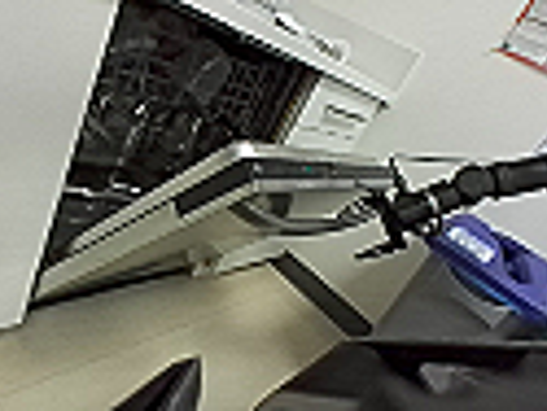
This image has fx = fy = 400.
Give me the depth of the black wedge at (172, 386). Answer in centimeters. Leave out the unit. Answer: 11.0
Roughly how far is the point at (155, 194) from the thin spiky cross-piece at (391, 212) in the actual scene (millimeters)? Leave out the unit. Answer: 450
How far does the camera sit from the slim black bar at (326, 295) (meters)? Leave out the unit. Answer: 1.732
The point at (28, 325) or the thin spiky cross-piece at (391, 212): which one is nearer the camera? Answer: thin spiky cross-piece at (391, 212)
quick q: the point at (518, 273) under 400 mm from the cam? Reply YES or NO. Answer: NO
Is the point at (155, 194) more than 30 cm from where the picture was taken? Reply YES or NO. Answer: YES
